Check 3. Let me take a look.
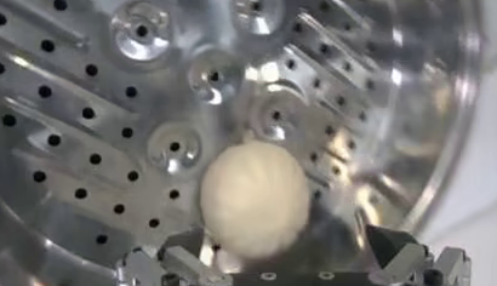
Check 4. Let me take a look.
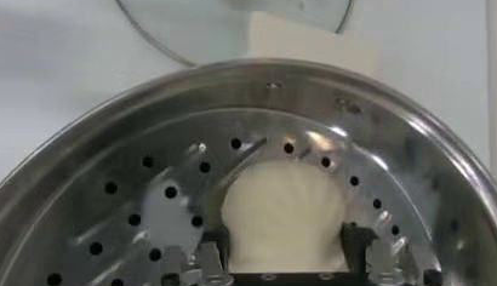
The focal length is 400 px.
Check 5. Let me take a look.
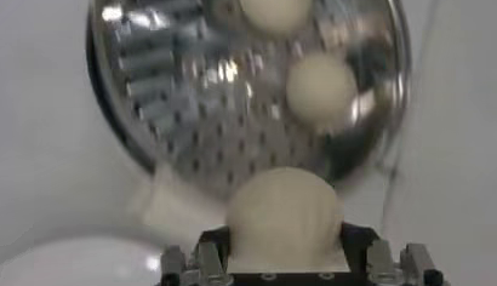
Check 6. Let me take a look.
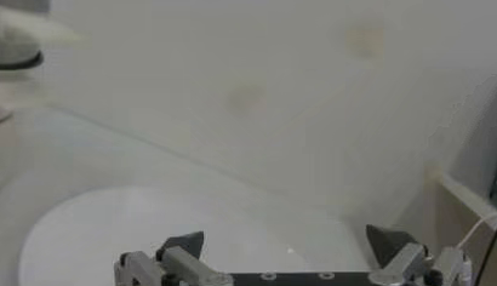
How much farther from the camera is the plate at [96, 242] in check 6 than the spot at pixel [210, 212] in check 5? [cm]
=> 9.3cm
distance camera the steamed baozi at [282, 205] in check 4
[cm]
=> 24.0cm
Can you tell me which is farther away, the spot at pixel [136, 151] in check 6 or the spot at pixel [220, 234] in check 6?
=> the spot at pixel [136, 151] in check 6
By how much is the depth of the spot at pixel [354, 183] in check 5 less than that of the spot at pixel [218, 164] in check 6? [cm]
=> 38.3cm
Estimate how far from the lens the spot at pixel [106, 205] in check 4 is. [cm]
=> 22.5cm
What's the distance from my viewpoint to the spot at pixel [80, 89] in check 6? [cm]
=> 71.8cm
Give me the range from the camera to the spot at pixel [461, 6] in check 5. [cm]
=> 66.4cm
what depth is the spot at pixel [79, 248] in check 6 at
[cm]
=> 38.3cm
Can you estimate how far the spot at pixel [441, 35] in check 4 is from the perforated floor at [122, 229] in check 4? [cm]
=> 44.8cm
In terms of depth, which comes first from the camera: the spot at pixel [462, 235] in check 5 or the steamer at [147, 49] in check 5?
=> the steamer at [147, 49] in check 5
